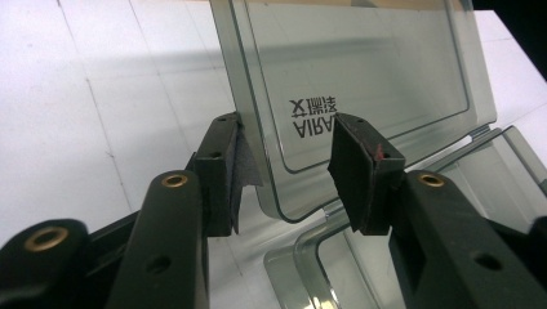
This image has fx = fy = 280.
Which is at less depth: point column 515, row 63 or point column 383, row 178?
Point column 383, row 178 is nearer the lens.
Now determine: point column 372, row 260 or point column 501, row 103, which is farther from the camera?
Point column 501, row 103.
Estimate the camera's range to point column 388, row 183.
Point column 388, row 183 sits about 8.1 cm away.
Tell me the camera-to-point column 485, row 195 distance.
Depth: 17.1 cm.
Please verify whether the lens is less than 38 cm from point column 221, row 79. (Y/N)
Y
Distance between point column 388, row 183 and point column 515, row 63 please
My estimate is 43.5 cm.
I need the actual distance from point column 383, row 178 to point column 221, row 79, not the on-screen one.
Best guess: 10.6 cm.
